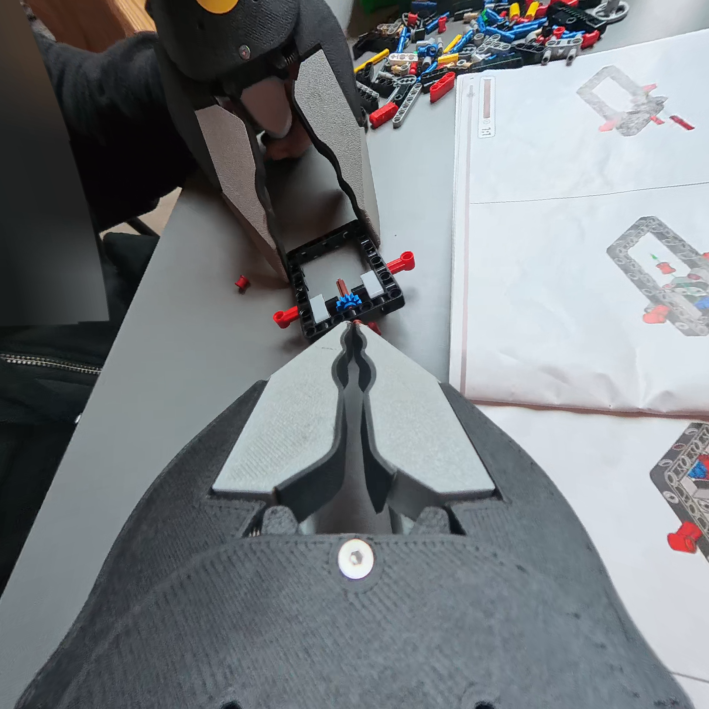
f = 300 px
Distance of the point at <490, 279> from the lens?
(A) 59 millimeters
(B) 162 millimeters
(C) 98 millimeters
(B) 162 millimeters
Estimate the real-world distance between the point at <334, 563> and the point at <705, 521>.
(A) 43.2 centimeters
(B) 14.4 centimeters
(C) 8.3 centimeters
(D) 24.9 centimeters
(B) 14.4 centimeters
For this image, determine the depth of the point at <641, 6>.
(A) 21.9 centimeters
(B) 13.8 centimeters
(A) 21.9 centimeters
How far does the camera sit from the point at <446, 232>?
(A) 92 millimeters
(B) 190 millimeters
(B) 190 millimeters
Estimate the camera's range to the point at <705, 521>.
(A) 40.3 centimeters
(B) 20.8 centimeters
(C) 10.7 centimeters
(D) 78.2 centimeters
(C) 10.7 centimeters
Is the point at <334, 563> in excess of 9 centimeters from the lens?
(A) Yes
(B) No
(B) No
